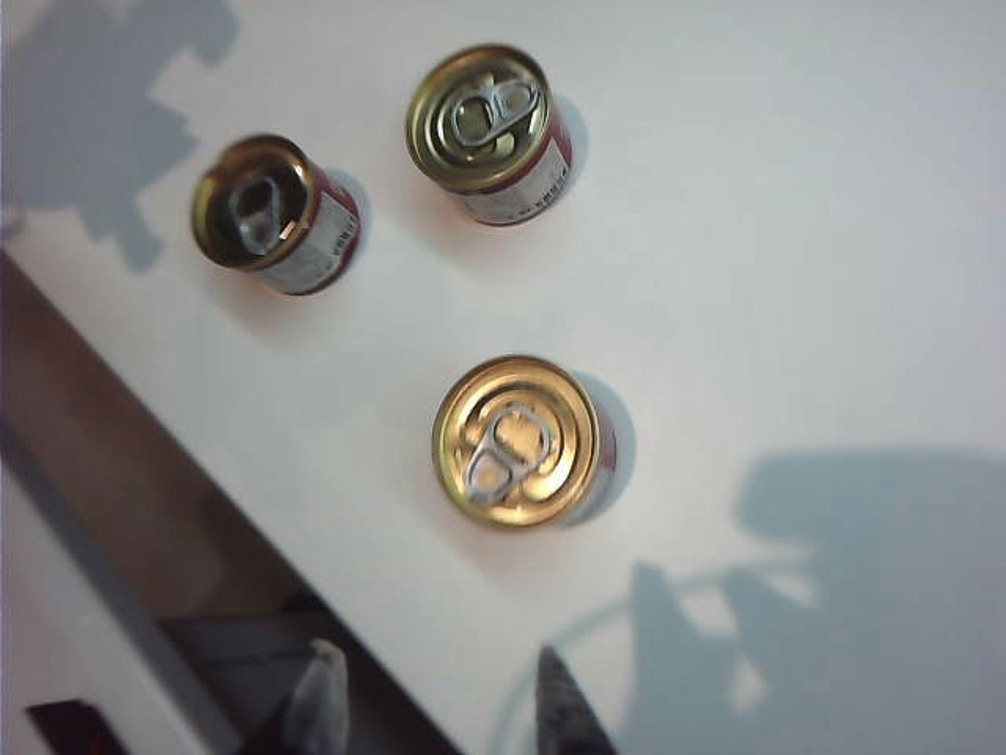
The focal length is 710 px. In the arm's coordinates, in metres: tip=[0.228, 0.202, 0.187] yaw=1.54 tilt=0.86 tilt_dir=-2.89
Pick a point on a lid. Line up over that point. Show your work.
Lid: pixel (514, 428)
Where the gripper would land: (632, 606)
Offset right in the image ≈ -0.030 m
Offset up in the image ≈ 0.054 m
Image right, in the arm's axes = (cos(yaw), sin(yaw)) = (cos(1.54), sin(1.54)) = (0.031, 1.000)
Image up, in the arm's axes = (-sin(yaw), cos(yaw)) = (-1.000, 0.031)
Move = offset right × image right + offset up × image up = -0.030 × (0.031, 1.000) + 0.054 × (-1.000, 0.031) = (-0.055, -0.028) m
Goal = tip + move = (0.228, 0.202) + (-0.055, -0.028) = (0.173, 0.174) m
Length of the move = √((-0.055)² + (-0.028)²) = 0.062 m
Lined up before moving (within 0.02 m)? 0.062 ≥ 0.02, so no
